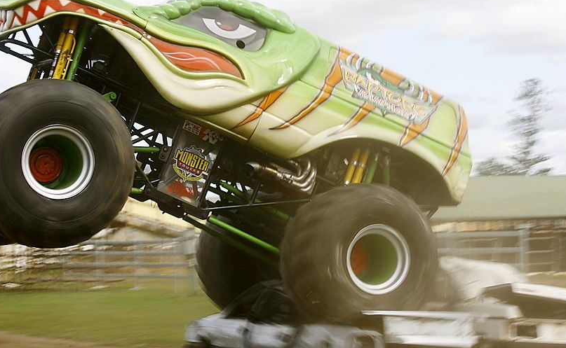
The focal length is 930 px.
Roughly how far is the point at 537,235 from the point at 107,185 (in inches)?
1094

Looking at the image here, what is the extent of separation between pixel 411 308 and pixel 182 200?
209cm

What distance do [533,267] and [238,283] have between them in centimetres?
1829

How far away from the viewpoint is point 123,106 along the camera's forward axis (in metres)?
7.97

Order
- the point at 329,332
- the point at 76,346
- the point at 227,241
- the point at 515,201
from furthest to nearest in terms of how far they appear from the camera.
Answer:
the point at 515,201
the point at 76,346
the point at 227,241
the point at 329,332

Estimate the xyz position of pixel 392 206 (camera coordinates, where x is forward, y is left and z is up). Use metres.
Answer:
(7.66, -0.89, -0.26)

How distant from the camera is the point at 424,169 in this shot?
8.87m

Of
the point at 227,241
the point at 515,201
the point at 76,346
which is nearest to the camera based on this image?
the point at 227,241

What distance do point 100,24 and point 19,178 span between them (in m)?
1.41

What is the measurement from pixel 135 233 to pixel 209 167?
2636 cm

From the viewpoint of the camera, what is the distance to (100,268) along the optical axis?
77.2 ft

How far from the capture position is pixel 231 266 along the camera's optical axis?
10002mm

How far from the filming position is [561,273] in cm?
2473

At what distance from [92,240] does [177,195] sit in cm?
1846

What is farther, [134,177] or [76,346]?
[76,346]

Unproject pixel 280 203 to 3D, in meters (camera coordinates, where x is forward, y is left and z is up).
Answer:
(8.34, 0.03, -0.26)

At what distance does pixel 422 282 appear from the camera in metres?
7.67

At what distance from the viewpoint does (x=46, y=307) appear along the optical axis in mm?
18575

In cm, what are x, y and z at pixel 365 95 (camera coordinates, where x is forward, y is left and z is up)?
(832, -73, 70)

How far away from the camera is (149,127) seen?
8047mm

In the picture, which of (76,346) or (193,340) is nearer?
(193,340)

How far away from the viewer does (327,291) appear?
728 cm
